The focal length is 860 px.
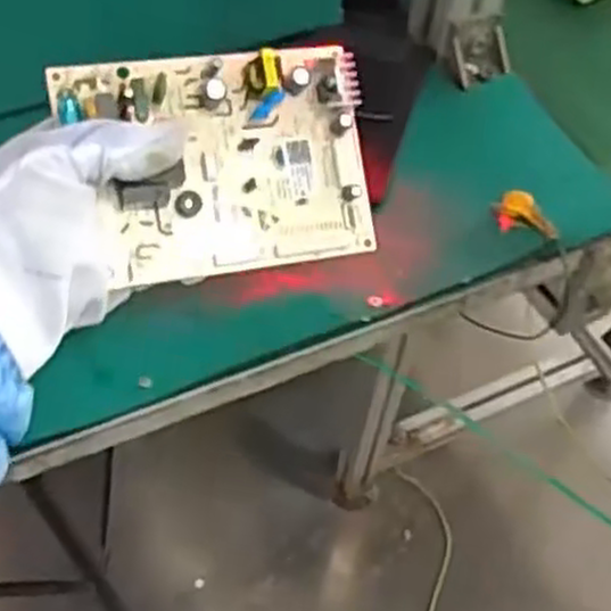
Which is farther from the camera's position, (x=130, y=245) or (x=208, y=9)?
(x=208, y=9)

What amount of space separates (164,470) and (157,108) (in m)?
1.114

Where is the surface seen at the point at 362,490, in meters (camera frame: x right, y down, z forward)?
(0.075, 0.245, 1.117)

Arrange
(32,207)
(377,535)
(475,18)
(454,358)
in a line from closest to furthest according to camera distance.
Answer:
(32,207) < (475,18) < (377,535) < (454,358)

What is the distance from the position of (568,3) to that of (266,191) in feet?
1.049

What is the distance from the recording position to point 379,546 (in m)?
1.156

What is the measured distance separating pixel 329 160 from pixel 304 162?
12 millimetres

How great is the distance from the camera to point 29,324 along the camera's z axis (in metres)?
0.339

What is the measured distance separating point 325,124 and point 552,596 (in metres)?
0.994

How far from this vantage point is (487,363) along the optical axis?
144.7 centimetres

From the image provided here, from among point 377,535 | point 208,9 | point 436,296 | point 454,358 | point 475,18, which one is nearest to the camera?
point 436,296

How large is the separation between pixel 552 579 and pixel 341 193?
970mm

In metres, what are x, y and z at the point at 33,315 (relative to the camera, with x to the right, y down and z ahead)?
(-0.108, 0.004, 0.339)

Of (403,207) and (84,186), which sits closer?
(84,186)

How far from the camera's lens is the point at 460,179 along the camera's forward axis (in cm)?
50.4

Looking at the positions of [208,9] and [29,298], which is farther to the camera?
[208,9]

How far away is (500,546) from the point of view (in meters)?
1.238

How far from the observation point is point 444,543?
1131 millimetres

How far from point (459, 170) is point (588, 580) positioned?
2.877ft

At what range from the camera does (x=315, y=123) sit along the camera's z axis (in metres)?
0.416

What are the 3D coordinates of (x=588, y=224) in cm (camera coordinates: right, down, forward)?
(15.7, -4.4, 47.8)

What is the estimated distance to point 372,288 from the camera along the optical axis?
451 mm

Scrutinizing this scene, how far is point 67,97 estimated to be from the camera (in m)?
0.382
